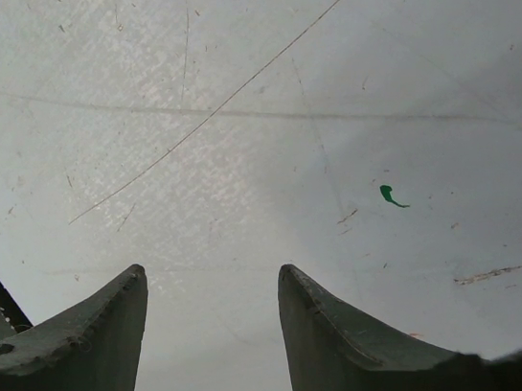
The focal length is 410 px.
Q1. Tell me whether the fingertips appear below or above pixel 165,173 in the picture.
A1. Below

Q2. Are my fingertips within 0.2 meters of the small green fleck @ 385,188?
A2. Yes

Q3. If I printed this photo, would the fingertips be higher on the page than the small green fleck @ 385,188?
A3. No

